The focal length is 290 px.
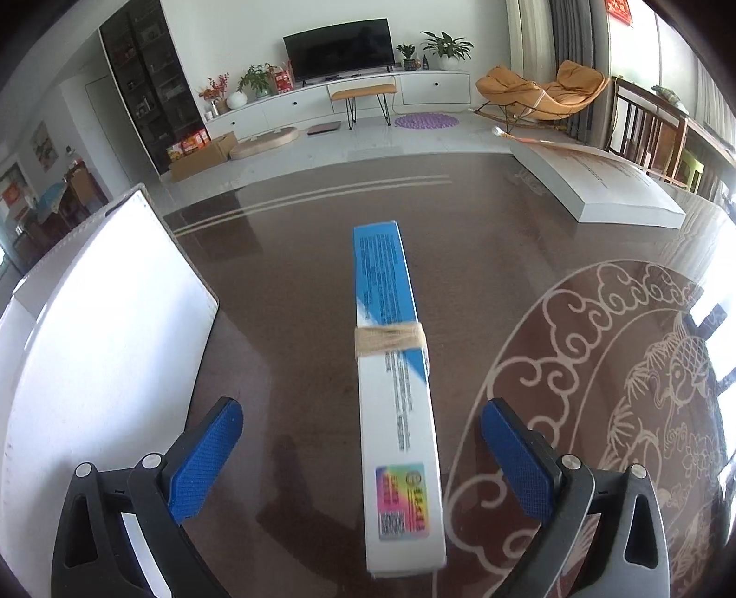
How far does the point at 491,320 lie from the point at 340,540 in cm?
13.2

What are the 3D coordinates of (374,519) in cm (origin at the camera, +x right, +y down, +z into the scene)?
(0.2, 6.1, 6.2)

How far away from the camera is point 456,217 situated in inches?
8.25

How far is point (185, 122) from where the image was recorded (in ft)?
6.707

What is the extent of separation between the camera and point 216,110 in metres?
2.037

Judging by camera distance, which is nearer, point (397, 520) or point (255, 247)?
point (397, 520)

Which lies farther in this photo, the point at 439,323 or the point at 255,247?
the point at 255,247

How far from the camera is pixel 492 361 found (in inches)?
5.17

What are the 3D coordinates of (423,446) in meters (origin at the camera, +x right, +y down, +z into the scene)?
(0.016, 0.042, 0.074)

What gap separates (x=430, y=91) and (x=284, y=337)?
102.82 inches

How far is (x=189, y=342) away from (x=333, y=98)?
2370mm

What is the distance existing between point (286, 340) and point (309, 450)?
6.5 centimetres

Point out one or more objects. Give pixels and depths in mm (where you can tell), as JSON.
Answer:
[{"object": "long blue-and-white box", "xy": [396, 415], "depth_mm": 81}, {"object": "white panel", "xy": [88, 350]}]

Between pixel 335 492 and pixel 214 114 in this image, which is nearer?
pixel 335 492

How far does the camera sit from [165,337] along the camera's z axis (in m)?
0.124

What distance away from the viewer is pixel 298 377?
14.1cm

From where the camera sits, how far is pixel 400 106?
206.2cm

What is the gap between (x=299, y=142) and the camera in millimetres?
1986
